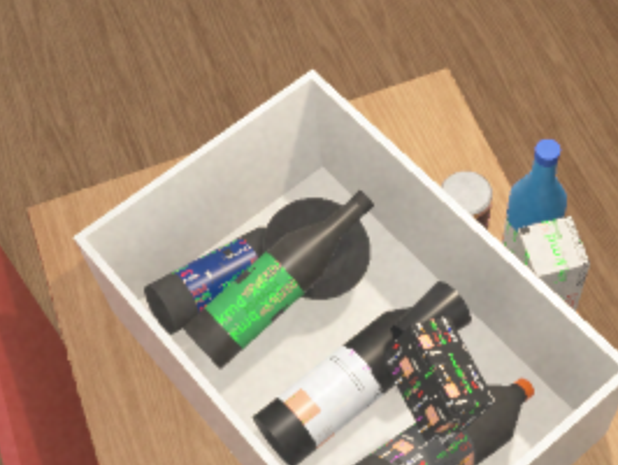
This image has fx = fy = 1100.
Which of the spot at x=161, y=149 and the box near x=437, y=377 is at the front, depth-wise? box near x=437, y=377
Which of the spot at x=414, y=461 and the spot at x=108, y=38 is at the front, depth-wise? spot at x=414, y=461
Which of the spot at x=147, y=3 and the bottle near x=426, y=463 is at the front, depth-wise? bottle near x=426, y=463
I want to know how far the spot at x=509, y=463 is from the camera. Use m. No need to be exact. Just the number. 1.4
